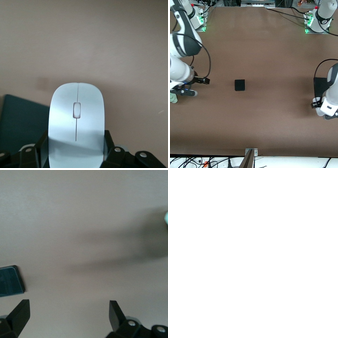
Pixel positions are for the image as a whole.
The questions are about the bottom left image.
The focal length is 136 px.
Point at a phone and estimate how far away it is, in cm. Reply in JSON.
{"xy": [7, 280], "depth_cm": 37.0}
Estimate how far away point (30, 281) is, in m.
0.387
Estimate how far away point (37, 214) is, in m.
0.337
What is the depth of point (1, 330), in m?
0.098
